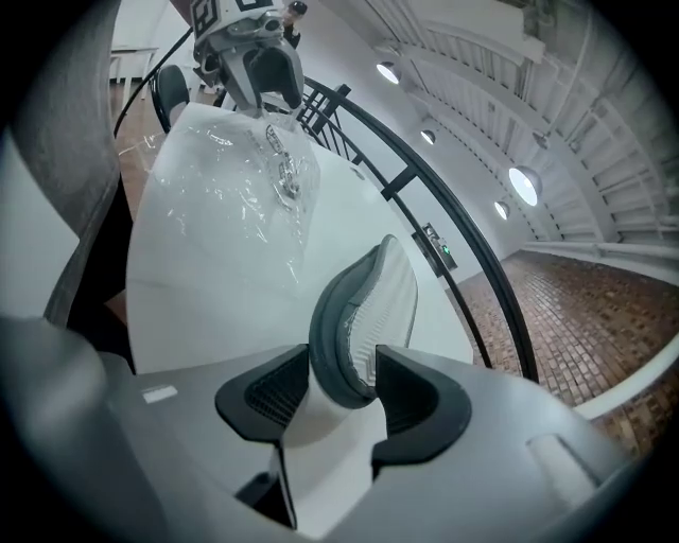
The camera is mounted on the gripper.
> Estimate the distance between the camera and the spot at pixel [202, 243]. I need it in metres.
0.104 m.
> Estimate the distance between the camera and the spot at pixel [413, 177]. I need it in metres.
0.748 m.
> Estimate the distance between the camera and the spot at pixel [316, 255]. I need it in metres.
0.184 m.
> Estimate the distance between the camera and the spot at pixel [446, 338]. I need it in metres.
0.301 m.
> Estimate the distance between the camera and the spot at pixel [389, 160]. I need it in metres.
4.253 m.
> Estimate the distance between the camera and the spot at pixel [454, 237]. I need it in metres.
4.724 m.
